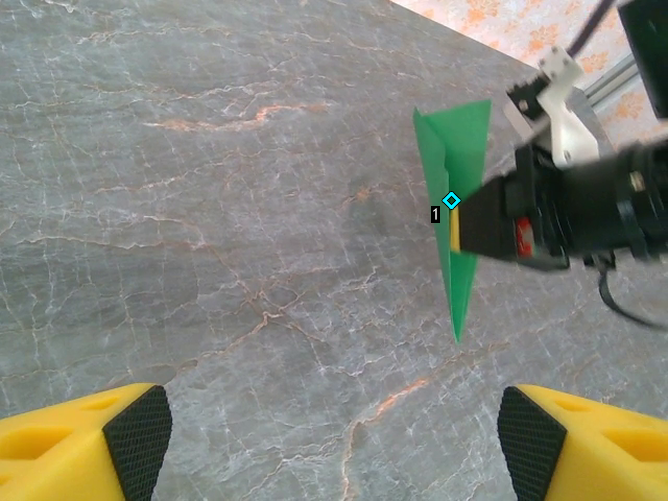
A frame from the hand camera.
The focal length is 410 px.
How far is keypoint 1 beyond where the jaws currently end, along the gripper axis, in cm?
Approx. 24.0cm
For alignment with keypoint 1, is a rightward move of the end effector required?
Yes
